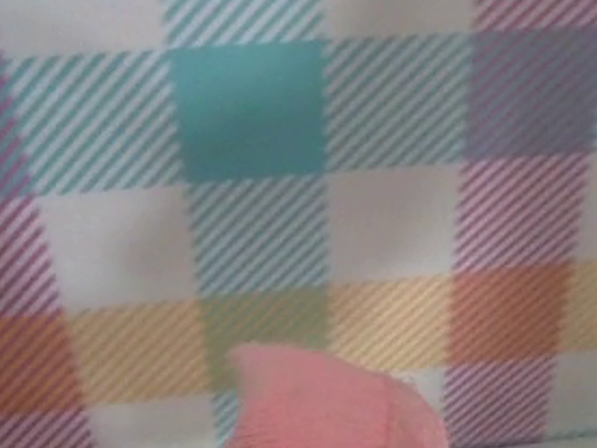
- What depth does the camera see the surface at (x=26, y=365) at? Answer in millimetres. Return JSON.
- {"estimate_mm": 583}
- When you look at this photo, can you tell me which of the two, the surface at (x=371, y=65) or the surface at (x=87, y=421), is positioned farther away from the camera that took it? Return JSON.
- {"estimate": "surface at (x=87, y=421)"}
- The surface at (x=20, y=54) is how far from the camera? Answer in millimetres. Return JSON.
- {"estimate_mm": 469}
- Measure how far the surface at (x=26, y=365) and the surface at (x=20, y=54) are from each other. Answer in millimetres. Return JSON.
- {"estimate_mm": 221}
- Depth estimate for the surface at (x=593, y=138), please. Answer in millimetres. Return JSON.
- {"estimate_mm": 536}
